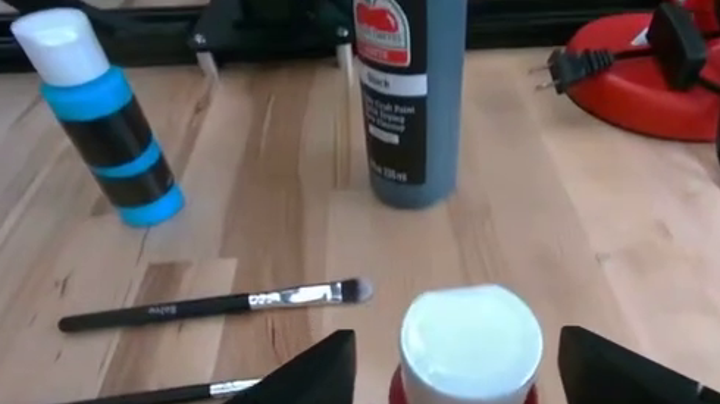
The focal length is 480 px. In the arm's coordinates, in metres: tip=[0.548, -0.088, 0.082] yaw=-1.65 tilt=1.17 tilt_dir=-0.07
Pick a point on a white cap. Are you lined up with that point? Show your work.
White cap: at (468, 384)
Going straight down, the gripper lands at: (467, 344)
Error right in the picture ≈ -0.001 m
Error up in the picture ≈ -0.020 m
Picture right, in the arm's axes = (cos(yaw), sin(yaw)) = (cos(-1.65), sin(-1.65)) = (-0.079, -0.997)
Picture up, in the arm's axes = (-sin(yaw), cos(yaw)) = (0.997, -0.079)
Move = error right · picture right + error up · picture up = -0.001 · (-0.079, -0.997) + (-0.020) · (0.997, -0.079) = (-0.020, 0.003) m
Goal = tip + move = (0.548, -0.088) + (-0.020, 0.003) = (0.528, -0.085) m
Distance to move = √((-0.020)² + 0.003²) = 0.02022 m
Lined up (within 0.02 m)? 0.02022 ≥ 0.02, so no
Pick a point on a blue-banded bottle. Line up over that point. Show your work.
Blue-banded bottle: at (100, 124)
Going straight down, the gripper lands at: (467, 344)
Error right in the picture ≈ -0.156 m
Error up in the picture ≈ 0.130 m
Picture right, in the arm's axes = (cos(yaw), sin(yaw)) = (cos(-1.65), sin(-1.65)) = (-0.079, -0.997)
Picture up, in the arm's axes = (-sin(yaw), cos(yaw)) = (0.997, -0.079)
Move = error right · picture right + error up · picture up = -0.156 · (-0.079, -0.997) + 0.130 · (0.997, -0.079) = (0.142, 0.145) m
Goal = tip + move = (0.548, -0.088) + (0.142, 0.145) = (0.690, 0.057) m
Distance to move = √(0.142² + 0.145²) = 0.203 m
Lined up already (within 0.02 m)? 0.203 ≥ 0.02, so no
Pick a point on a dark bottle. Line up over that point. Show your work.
Dark bottle: at (412, 102)
Going straight down, the gripper lands at: (467, 344)
Error right in the picture ≈ -0.015 m
Error up in the picture ≈ 0.138 m
Picture right, in the arm's axes = (cos(yaw), sin(yaw)) = (cos(-1.65), sin(-1.65)) = (-0.079, -0.997)
Picture up, in the arm's axes = (-sin(yaw), cos(yaw)) = (0.997, -0.079)
Move = error right · picture right + error up · picture up = -0.015 · (-0.079, -0.997) + 0.138 · (0.997, -0.079) = (0.139, 0.004) m
Goal = tip + move = (0.548, -0.088) + (0.139, 0.004) = (0.687, -0.084) m
Distance to move = √(0.139² + 0.004²) = 0.139 m
Lined up already (within 0.02 m)? 0.139 ≥ 0.02, so no
